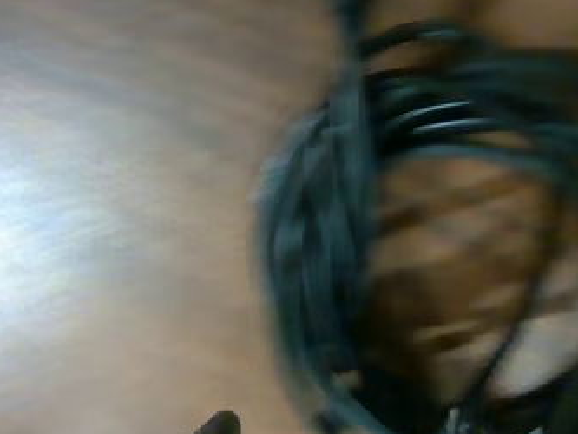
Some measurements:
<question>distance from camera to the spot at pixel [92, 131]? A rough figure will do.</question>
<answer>~16 cm</answer>
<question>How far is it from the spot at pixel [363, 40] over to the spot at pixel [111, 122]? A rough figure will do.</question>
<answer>~7 cm</answer>
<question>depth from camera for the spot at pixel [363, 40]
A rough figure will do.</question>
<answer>~12 cm</answer>
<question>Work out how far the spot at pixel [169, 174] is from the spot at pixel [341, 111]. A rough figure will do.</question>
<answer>~5 cm</answer>
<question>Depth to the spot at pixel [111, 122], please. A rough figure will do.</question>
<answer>~16 cm</answer>
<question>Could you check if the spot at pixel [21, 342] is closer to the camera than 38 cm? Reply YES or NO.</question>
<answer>YES</answer>
